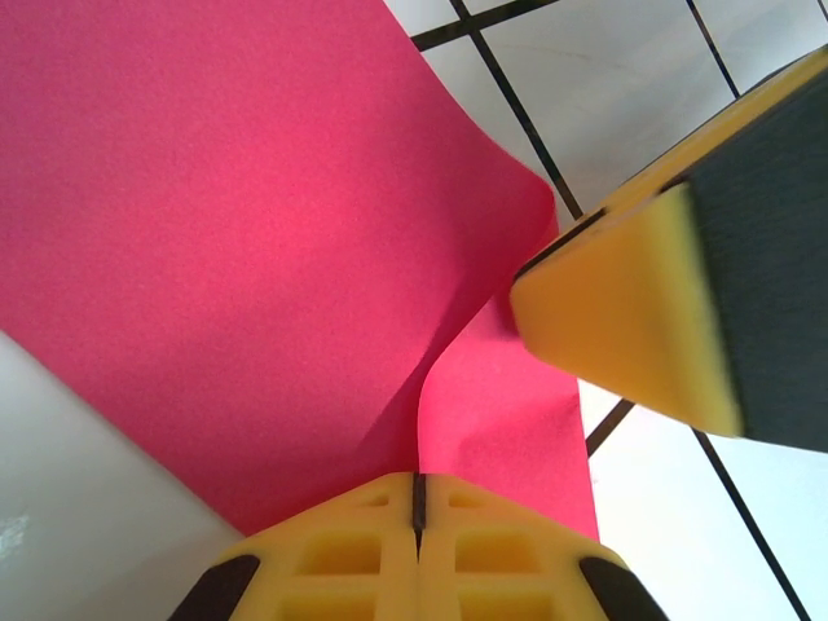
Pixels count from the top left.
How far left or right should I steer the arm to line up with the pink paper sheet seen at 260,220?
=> 2.9 cm left
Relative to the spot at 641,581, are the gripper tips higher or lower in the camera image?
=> higher
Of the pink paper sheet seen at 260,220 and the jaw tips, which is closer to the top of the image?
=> the pink paper sheet seen at 260,220
